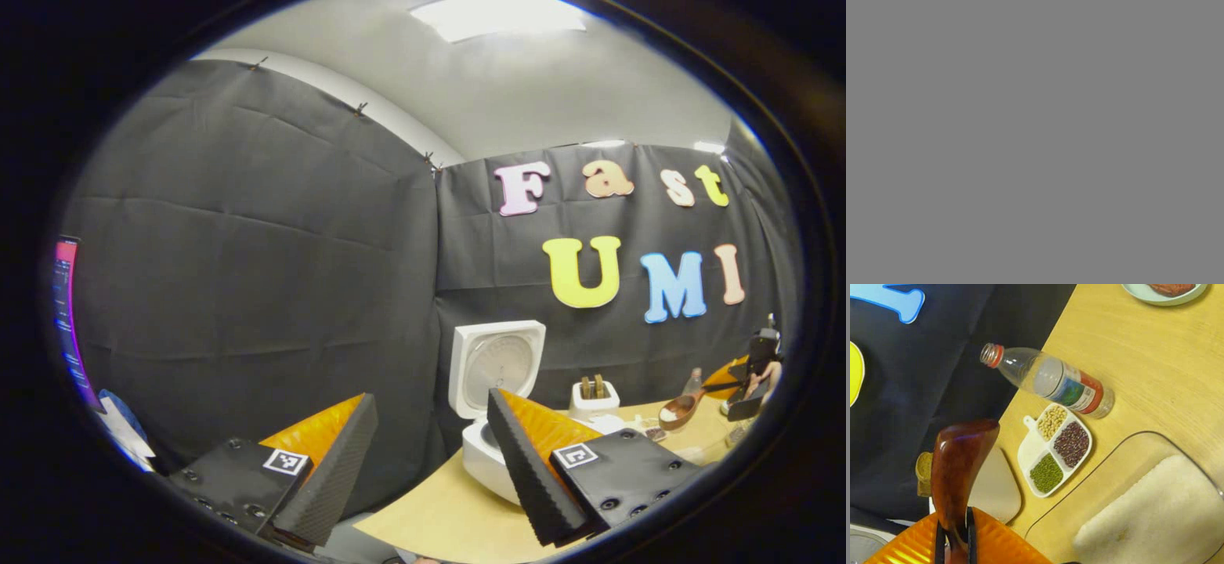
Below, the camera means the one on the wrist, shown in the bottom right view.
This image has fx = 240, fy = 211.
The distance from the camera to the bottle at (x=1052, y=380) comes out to 315mm.
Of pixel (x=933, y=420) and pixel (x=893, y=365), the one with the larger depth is pixel (x=933, y=420).
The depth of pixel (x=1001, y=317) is 661mm.
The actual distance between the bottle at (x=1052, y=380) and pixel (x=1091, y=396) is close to 77mm.
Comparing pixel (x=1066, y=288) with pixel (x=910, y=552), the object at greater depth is pixel (x=1066, y=288).
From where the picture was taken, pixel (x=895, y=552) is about 74mm away.
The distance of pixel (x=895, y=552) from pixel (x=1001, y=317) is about 742mm.
